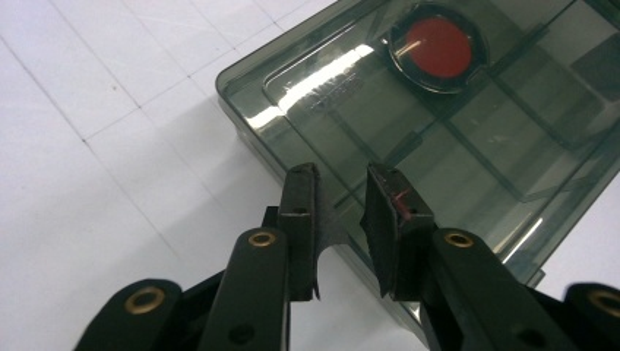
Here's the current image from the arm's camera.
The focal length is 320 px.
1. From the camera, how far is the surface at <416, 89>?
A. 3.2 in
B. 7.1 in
B
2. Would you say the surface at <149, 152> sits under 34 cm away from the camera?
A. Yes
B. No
A
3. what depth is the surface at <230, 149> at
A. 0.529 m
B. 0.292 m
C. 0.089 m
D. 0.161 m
D
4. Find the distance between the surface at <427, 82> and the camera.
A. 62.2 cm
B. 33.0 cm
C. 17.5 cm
C
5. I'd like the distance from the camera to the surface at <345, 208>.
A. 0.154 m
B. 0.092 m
A
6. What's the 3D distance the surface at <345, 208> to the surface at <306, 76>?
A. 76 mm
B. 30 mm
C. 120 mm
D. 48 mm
A
